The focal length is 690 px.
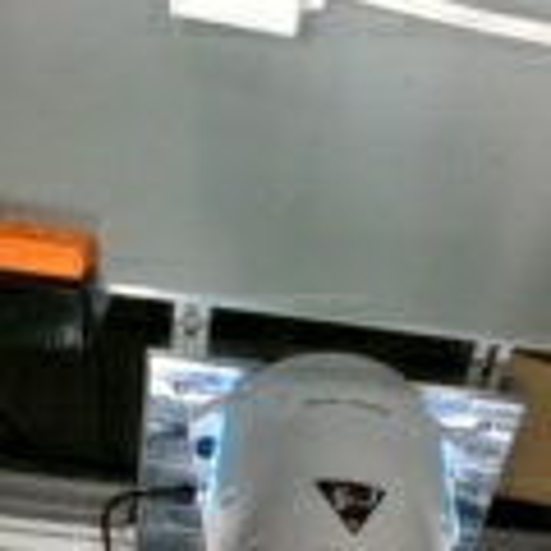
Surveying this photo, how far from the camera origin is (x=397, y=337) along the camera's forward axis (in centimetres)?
47.3

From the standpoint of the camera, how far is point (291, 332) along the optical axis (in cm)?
47.1

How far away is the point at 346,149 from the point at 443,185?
4.2 centimetres

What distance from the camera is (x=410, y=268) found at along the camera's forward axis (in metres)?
0.300

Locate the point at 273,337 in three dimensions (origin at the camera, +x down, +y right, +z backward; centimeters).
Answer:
(2.7, -1.7, -47.4)

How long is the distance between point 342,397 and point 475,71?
0.695ft

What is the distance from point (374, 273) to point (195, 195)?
3.28 inches

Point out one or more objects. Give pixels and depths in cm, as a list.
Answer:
- orange block [39, 250]: 28.6 cm

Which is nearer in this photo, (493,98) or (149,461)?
(493,98)

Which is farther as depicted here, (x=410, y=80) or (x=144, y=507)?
(x=144, y=507)

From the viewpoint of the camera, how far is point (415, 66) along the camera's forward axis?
0.860 feet

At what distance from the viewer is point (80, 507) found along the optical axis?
1.892ft

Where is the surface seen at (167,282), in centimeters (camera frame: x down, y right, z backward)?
(-0.7, -5.8, -30.7)

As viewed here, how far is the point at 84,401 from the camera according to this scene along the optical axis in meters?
1.333

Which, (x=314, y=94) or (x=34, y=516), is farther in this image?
(x=34, y=516)

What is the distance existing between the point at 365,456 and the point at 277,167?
0.177 m

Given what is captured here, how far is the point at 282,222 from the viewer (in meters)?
0.292

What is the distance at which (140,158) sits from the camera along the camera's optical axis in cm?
28.1
